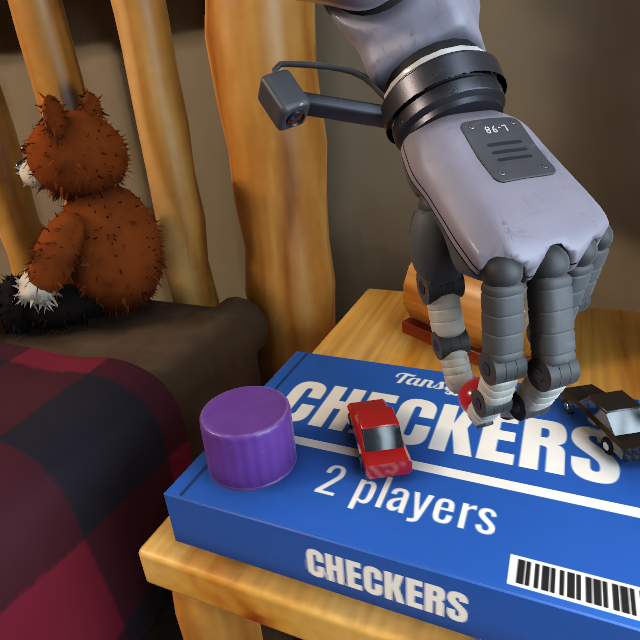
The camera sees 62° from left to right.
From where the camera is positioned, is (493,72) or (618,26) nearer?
(493,72)

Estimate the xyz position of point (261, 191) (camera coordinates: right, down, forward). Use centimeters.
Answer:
(-6.8, -15.0, 62.5)

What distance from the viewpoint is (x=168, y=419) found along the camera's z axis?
497mm

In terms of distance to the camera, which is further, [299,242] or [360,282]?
[360,282]

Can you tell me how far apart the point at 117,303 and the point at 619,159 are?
0.591 metres

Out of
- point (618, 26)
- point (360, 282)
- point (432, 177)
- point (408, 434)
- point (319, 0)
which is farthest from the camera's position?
point (360, 282)

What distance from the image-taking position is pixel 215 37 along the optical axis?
1.867 feet

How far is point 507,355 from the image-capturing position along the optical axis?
0.236m

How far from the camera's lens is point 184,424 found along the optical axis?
21.35 inches

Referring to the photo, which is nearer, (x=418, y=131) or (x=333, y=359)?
(x=418, y=131)

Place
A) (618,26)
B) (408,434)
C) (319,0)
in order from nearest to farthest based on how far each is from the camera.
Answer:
(319,0), (408,434), (618,26)

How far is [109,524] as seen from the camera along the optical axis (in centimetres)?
44.1

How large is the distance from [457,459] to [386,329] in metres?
0.275

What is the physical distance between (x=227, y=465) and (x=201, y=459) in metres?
0.043

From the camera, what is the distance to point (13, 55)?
2.846ft

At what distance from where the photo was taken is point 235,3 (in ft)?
1.783

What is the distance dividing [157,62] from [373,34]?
18.40 inches

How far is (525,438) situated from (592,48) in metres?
0.447

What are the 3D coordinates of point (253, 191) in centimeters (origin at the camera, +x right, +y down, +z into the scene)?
(-7.8, -15.0, 62.8)

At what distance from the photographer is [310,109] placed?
289 mm

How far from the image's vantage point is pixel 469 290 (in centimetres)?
48.9

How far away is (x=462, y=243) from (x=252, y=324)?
17.61 inches

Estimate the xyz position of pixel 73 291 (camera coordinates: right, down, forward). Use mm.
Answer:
(-281, -33, 612)
